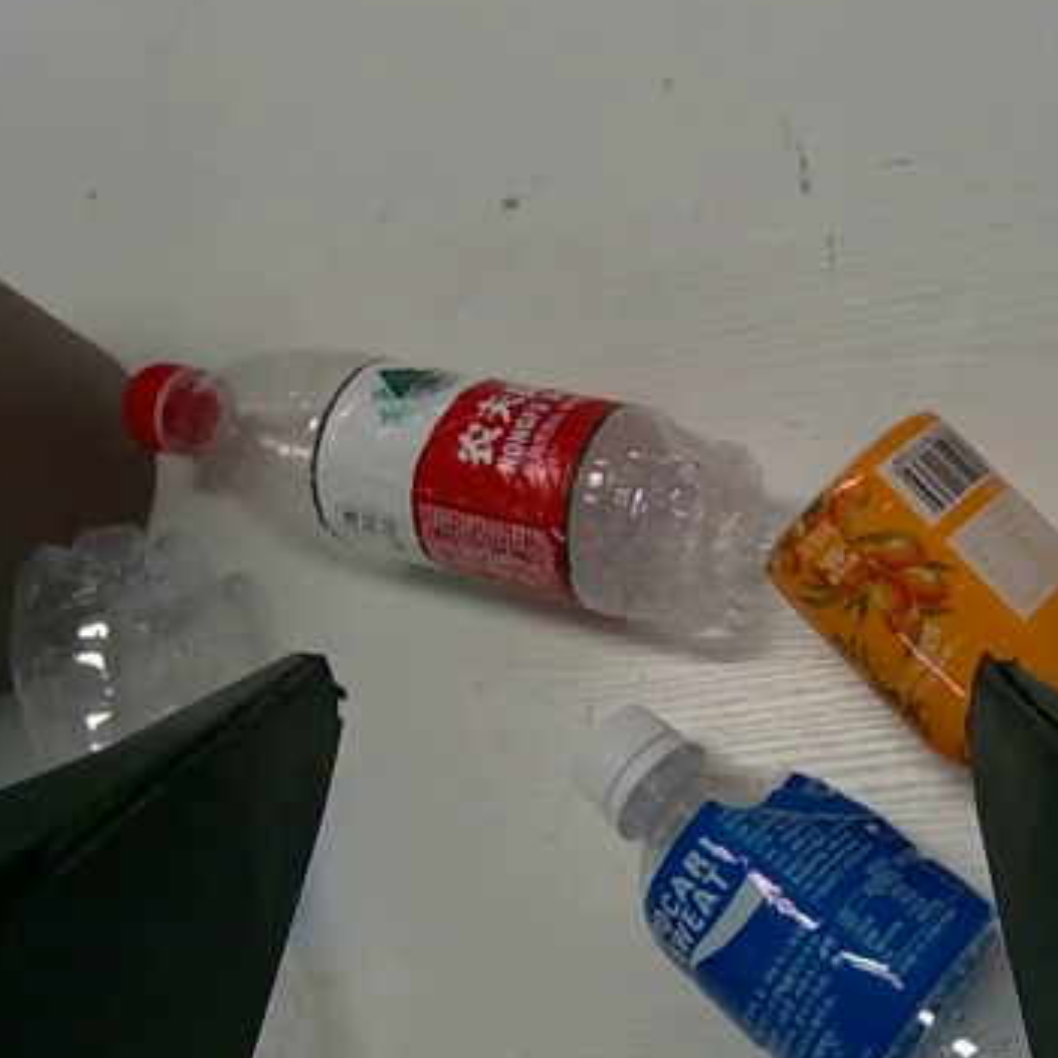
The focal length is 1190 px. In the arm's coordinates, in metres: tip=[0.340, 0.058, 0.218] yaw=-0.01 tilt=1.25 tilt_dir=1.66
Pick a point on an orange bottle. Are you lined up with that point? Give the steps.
Orange bottle: at (917, 565)
Spot straight below the gripper: (871, 830)
Error right in the image ≈ 0.018 m
Error up in the image ≈ 0.058 m
Image right, in the arm's axes = (cos(yaw), sin(yaw)) = (cos(-0.01), sin(-0.01)) = (1.000, -0.010)
Image up, in the arm's axes = (-sin(yaw), cos(yaw)) = (0.010, 1.000)
Move = error right · image right + error up · image up = 0.018 · (1.000, -0.010) + 0.058 · (0.010, 1.000) = (0.019, 0.058) m
Target = tip + move = (0.340, 0.058) + (0.019, 0.058) = (0.359, 0.116) m
Length of the move = √(0.019² + 0.058²) = 0.061 m
Lined up (within 0.02 m)? 0.061 ≥ 0.02, so no
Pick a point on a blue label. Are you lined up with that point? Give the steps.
Blue label: at (797, 905)
Spot straight below the gripper: (871, 830)
Error right in the image ≈ -0.016 m
Error up in the image ≈ -0.018 m
Image right, in the arm's axes = (cos(yaw), sin(yaw)) = (cos(-0.01), sin(-0.01)) = (1.000, -0.010)
Image up, in the arm's axes = (-sin(yaw), cos(yaw)) = (0.010, 1.000)
Move = error right · image right + error up · image up = -0.016 · (1.000, -0.010) + (-0.018) · (0.010, 1.000) = (-0.016, -0.018) m
Target = tip + move = (0.340, 0.058) + (-0.016, -0.018) = (0.324, 0.040) m
Length of the move = √((-0.016)² + (-0.018)²) = 0.024 m
Lined up (within 0.02 m)? 0.024 ≥ 0.02, so no
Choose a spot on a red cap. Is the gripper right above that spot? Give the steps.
Red cap: at (173, 402)
Spot straight below the gripper: (871, 830)
Error right in the image ≈ -0.234 m
Error up in the image ≈ 0.152 m
Image right, in the arm's axes = (cos(yaw), sin(yaw)) = (cos(-0.01), sin(-0.01)) = (1.000, -0.010)
Image up, in the arm's axes = (-sin(yaw), cos(yaw)) = (0.010, 1.000)
Move = error right · image right + error up · image up = -0.234 · (1.000, -0.010) + 0.152 · (0.010, 1.000) = (-0.232, 0.154) m
Target = tip + move = (0.340, 0.058) + (-0.232, 0.154) = (0.108, 0.212) m
Length of the move = √((-0.232)² + 0.154²) = 0.278 m
Lined up (within 0.02 m)? 0.278 ≥ 0.02, so no
